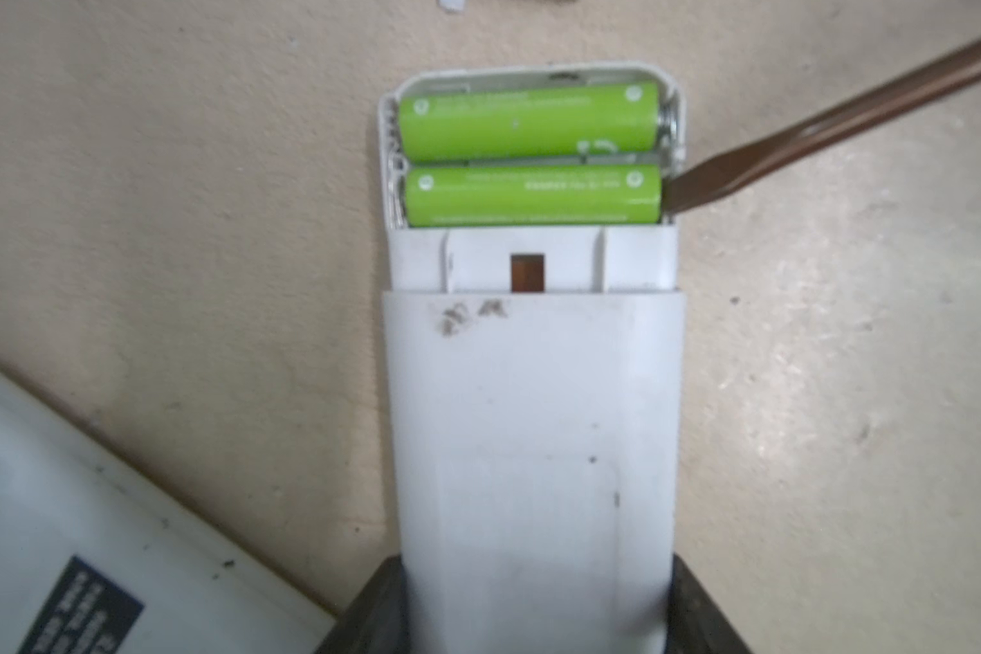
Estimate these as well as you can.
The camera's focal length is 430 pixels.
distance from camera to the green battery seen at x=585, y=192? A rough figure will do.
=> 7 cm
